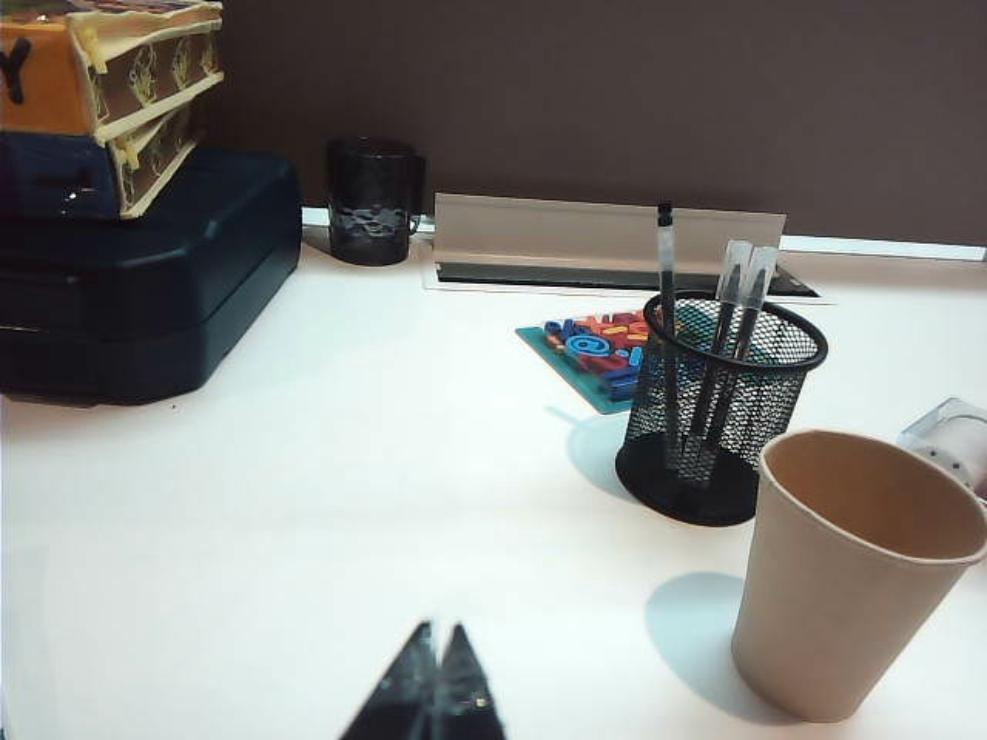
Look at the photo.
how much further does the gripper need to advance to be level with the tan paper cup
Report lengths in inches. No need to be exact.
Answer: 4 in or so.
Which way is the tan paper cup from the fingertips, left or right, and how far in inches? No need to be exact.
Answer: Around 5 in right.
